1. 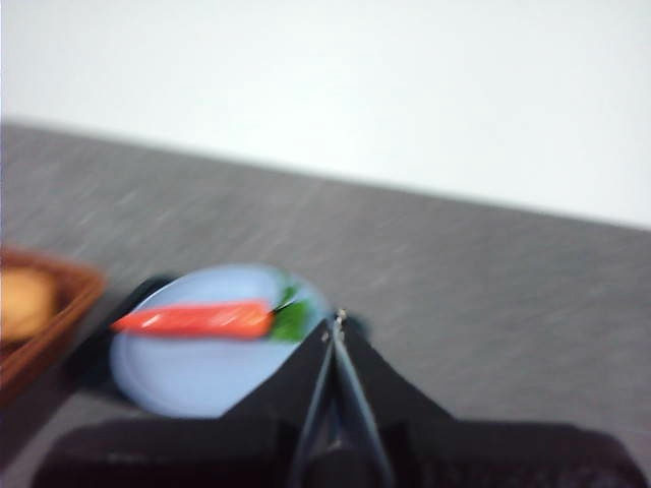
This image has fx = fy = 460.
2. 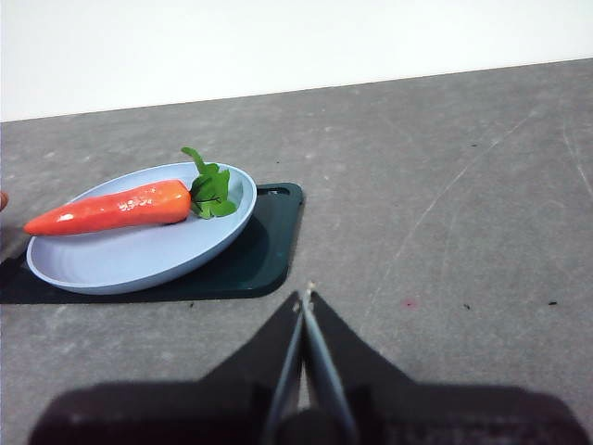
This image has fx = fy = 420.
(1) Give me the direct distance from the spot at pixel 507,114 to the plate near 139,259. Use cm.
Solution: 46.0 centimetres
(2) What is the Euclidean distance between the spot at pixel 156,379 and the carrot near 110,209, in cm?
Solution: 16.8 centimetres
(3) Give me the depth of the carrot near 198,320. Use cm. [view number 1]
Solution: 43.4 centimetres
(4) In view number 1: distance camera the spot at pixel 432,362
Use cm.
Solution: 47.2 centimetres
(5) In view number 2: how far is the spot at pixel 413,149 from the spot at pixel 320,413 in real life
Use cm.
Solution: 42.4 centimetres
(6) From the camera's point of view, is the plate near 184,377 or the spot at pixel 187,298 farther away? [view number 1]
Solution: the spot at pixel 187,298
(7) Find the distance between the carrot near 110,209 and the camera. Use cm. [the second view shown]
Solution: 36.6 centimetres
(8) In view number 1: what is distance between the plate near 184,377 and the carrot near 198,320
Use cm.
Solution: 5.2 centimetres
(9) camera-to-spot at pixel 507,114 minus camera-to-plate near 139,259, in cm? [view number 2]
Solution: 16.6 centimetres
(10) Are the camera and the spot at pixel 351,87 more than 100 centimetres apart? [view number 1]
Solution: no
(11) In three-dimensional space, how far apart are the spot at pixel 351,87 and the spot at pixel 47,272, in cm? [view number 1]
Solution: 51.1 centimetres
